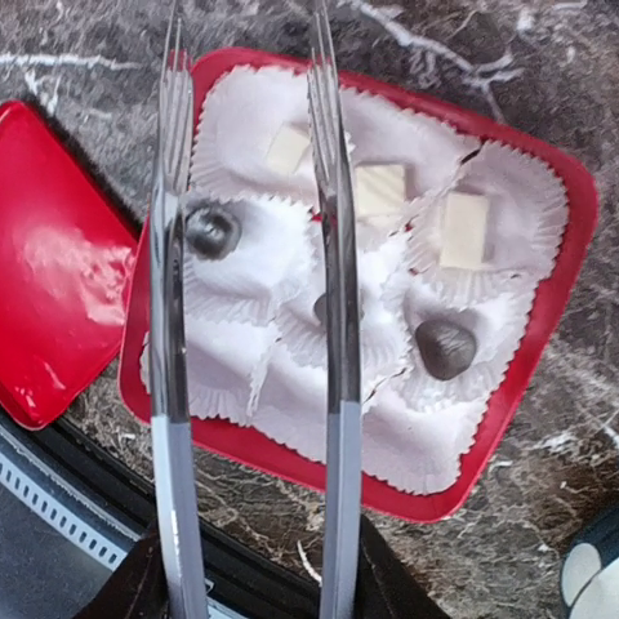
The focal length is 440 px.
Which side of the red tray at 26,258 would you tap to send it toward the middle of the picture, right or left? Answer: Left
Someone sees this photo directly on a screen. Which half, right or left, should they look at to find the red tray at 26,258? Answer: Left
